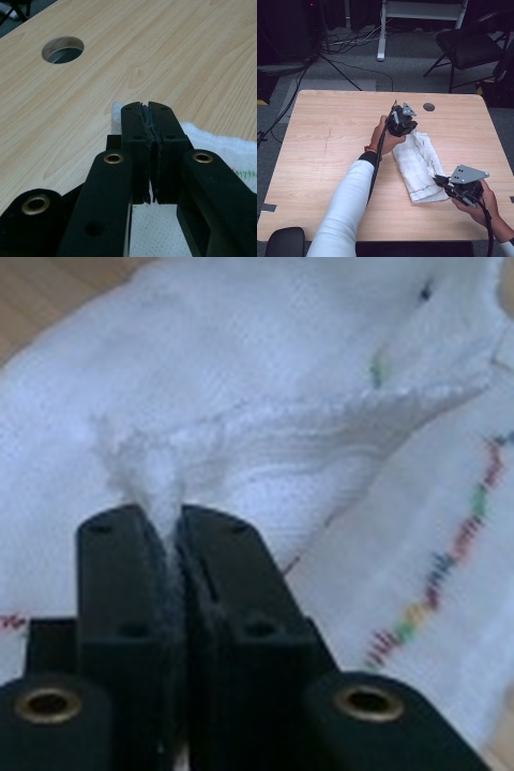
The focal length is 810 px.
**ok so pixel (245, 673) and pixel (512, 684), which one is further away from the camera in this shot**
Pixel (512, 684).

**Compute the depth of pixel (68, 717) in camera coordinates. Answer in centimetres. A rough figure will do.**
About 7cm.

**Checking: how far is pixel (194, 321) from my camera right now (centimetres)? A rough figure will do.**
About 23cm.

